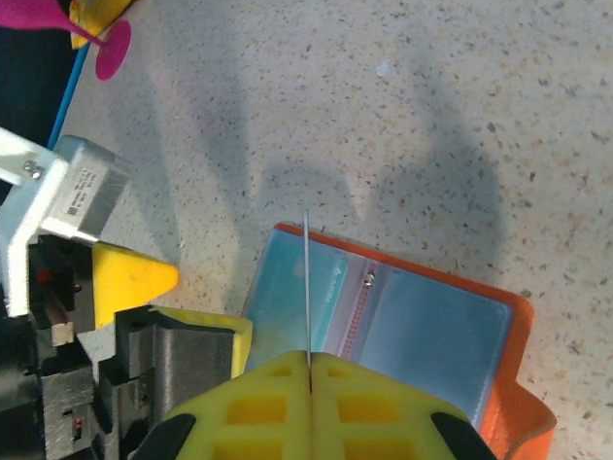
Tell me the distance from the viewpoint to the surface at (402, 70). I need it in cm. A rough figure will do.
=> ~20 centimeters
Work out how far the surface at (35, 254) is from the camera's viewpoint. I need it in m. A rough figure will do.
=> ~0.20 meters
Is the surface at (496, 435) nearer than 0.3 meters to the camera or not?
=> Yes
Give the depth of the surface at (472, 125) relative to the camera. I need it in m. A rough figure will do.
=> ~0.18 meters
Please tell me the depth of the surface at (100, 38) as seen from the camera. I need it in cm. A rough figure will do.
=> ~47 centimeters
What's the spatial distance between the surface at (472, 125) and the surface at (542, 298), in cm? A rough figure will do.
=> ~8 centimeters
